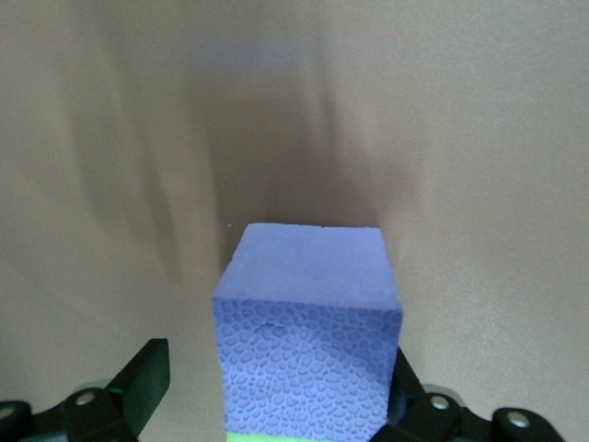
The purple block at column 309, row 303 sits 110 millimetres from the camera.
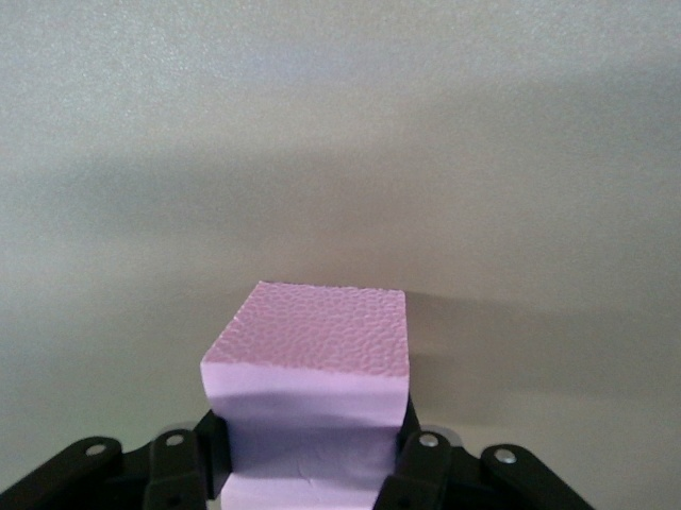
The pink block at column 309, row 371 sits 112 millimetres from the camera.
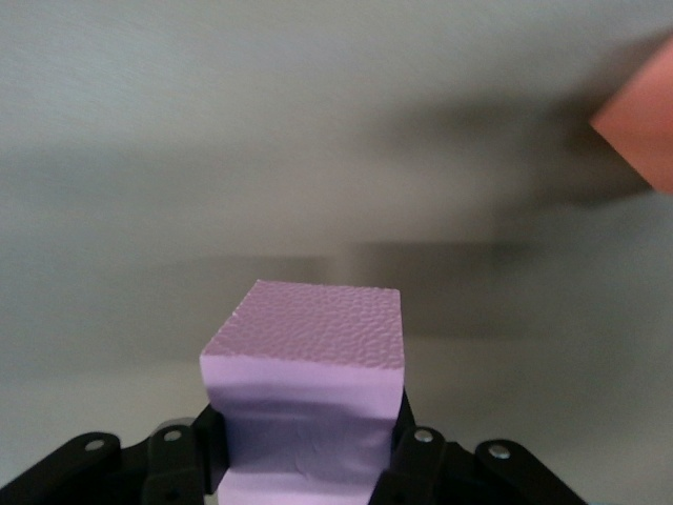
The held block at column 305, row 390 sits 117 millimetres from the camera.
